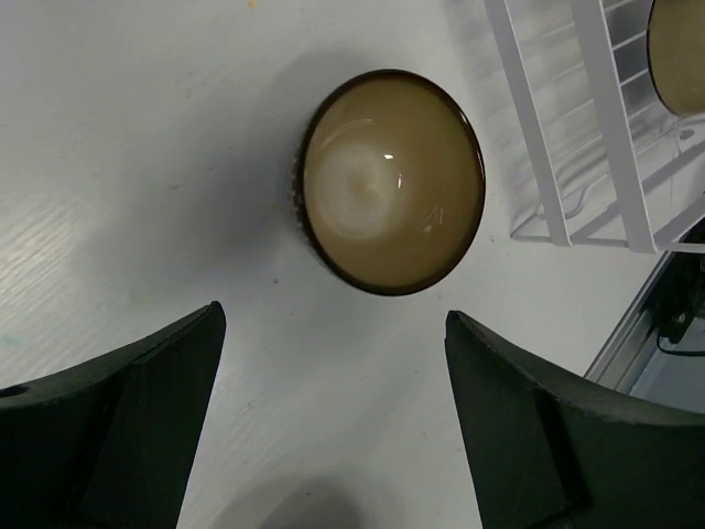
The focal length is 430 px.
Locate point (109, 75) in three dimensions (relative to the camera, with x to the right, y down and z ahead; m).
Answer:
(-0.115, -0.091, 0.203)

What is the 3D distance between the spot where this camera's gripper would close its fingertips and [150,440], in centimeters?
6.9

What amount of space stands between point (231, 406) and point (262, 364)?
29 mm

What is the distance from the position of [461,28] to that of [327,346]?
234mm

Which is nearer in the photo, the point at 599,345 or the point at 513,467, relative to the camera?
the point at 513,467

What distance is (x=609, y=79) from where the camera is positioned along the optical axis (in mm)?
217

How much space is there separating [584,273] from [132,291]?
1.185 ft

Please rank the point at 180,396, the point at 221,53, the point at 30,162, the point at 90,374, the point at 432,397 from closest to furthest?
the point at 90,374 < the point at 180,396 < the point at 30,162 < the point at 221,53 < the point at 432,397

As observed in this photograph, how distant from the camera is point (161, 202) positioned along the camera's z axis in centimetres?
21.9

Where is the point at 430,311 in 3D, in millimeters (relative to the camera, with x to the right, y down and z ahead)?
(56, 31, 306)

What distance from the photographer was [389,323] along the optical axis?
0.957 ft

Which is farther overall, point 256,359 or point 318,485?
point 318,485

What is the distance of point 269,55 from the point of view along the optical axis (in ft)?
0.777

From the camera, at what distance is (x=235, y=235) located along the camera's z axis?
0.238 m

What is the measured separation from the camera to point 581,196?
14.45 inches

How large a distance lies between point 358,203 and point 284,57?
0.303 ft

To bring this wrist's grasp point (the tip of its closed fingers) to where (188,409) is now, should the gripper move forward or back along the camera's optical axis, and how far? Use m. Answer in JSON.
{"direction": "back", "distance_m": 0.031}

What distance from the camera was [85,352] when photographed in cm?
21.0

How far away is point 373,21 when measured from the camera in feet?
0.866

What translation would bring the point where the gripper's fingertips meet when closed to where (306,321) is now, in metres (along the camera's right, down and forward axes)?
(-0.021, 0.015, 0.114)

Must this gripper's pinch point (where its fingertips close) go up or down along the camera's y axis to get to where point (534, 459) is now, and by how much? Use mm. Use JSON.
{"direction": "down", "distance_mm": 17}

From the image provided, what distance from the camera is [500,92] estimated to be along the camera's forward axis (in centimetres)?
31.7

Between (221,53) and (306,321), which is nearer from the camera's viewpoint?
(221,53)

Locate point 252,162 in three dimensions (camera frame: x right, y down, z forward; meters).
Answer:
(-0.054, -0.058, 0.239)

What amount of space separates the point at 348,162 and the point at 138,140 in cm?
11.4

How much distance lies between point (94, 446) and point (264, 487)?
8.40 inches

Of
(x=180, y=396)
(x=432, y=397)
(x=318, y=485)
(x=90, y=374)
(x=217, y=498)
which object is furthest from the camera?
(x=432, y=397)
